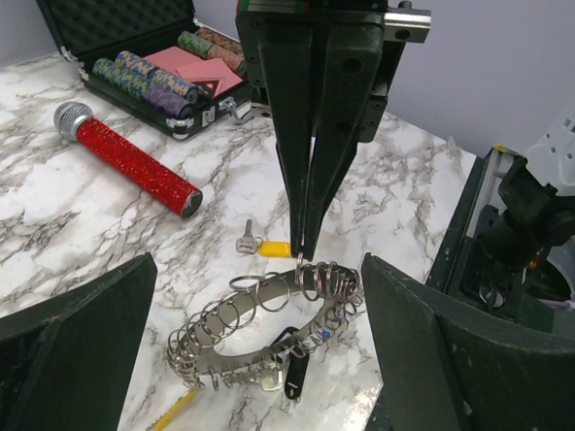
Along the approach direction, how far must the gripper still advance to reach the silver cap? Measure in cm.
32.9 cm

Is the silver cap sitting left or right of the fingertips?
left

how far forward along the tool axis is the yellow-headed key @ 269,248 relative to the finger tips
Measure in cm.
18.2 cm

